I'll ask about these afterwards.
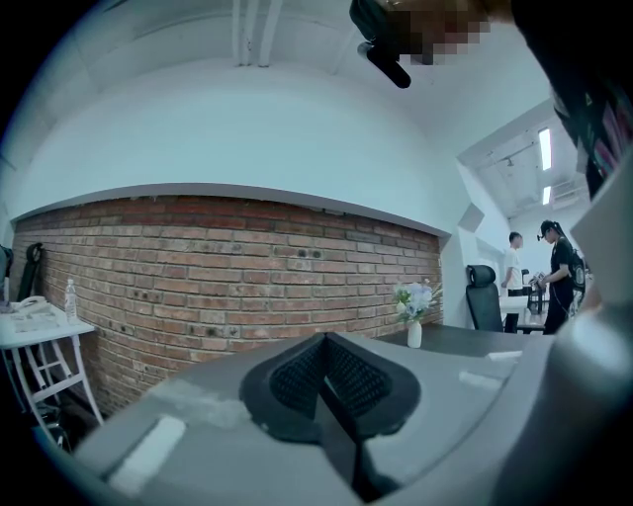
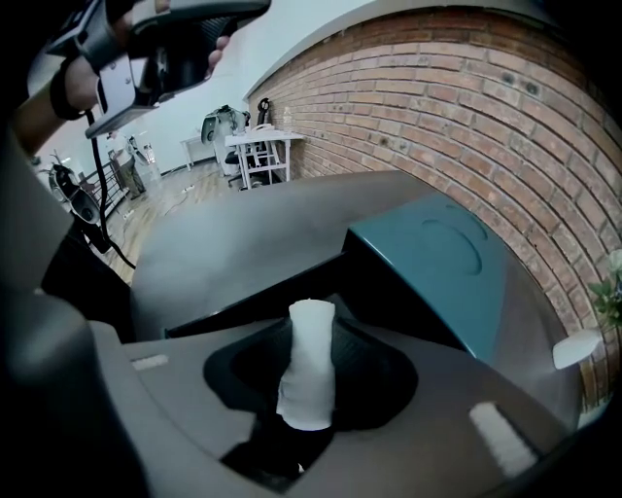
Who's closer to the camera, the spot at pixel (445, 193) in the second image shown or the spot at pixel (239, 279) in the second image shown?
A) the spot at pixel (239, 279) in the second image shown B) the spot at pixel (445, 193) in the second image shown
A
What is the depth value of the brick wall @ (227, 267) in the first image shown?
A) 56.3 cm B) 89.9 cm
A
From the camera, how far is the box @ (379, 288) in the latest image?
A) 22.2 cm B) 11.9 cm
B
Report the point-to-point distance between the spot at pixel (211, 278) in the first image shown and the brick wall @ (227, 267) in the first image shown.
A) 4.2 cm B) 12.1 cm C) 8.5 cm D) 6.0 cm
C
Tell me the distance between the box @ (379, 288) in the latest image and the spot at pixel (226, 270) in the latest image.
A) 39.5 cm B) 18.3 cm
B
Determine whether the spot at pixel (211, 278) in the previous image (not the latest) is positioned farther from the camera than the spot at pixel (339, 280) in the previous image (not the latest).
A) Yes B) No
B
